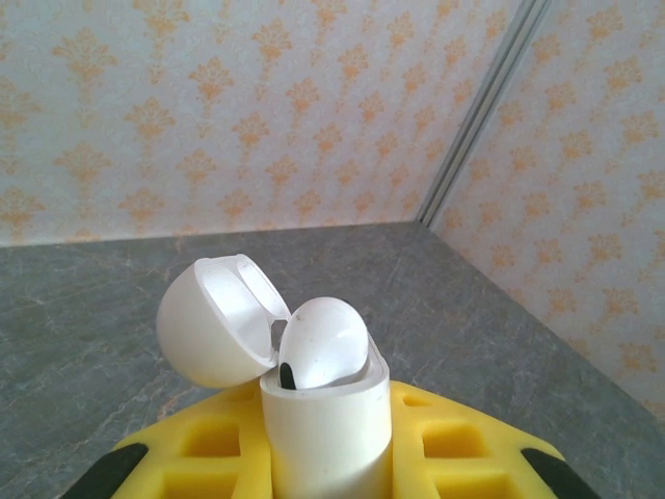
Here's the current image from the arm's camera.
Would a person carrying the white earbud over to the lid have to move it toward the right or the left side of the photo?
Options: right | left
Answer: left
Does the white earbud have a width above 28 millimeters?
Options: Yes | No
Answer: No
